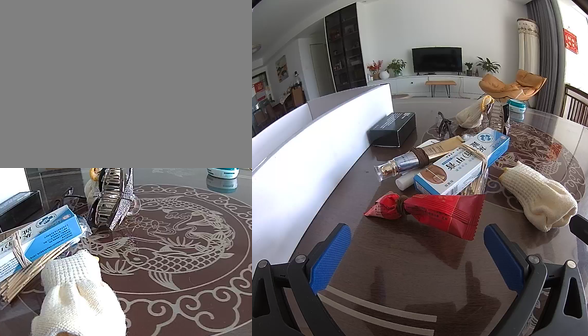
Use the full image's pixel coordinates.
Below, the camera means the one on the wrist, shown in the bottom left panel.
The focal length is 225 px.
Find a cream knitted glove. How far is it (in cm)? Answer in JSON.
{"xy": [80, 311], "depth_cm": 12.8}
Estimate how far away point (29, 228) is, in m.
0.21
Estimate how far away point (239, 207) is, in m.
0.32
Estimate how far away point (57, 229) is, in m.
0.20
